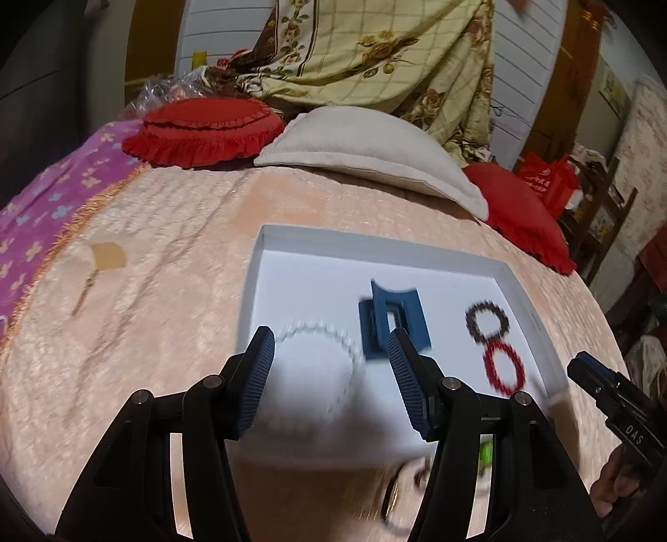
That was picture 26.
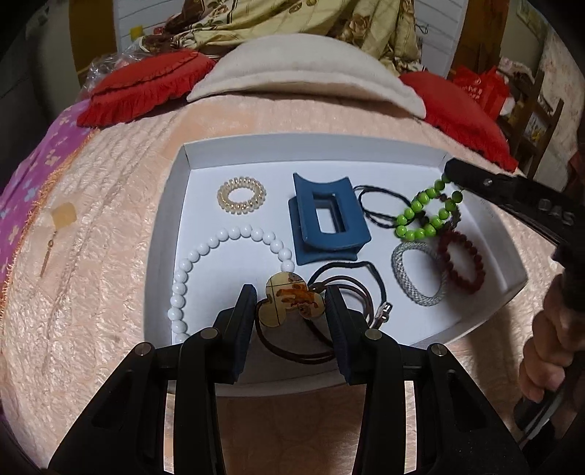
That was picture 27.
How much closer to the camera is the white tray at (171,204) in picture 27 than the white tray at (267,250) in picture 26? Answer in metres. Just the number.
0.101

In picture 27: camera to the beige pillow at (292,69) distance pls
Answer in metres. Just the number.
0.300

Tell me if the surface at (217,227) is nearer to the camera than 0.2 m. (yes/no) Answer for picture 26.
no

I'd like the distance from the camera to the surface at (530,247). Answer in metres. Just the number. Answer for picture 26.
0.440

